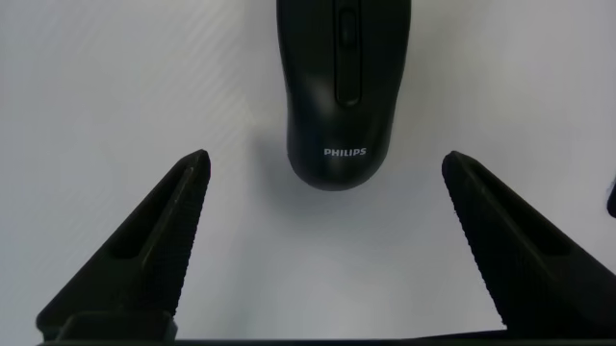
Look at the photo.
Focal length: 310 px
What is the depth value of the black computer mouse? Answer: 0.132 metres
